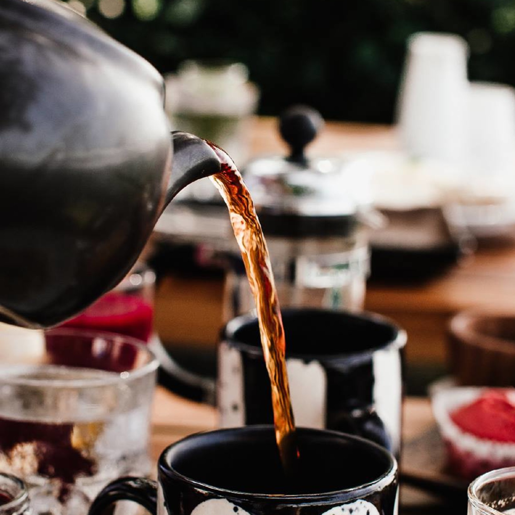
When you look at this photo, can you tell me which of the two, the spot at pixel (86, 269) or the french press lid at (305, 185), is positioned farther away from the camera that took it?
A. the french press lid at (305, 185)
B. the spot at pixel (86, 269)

A. the french press lid at (305, 185)

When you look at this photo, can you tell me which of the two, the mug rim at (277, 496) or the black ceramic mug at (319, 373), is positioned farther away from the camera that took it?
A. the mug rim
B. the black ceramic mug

B. the black ceramic mug

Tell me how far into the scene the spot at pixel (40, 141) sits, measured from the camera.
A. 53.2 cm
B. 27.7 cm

A. 53.2 cm

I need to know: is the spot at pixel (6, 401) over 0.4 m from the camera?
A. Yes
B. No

A. Yes

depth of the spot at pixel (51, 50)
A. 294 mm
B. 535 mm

B. 535 mm

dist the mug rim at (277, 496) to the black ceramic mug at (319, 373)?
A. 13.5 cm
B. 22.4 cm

A. 13.5 cm

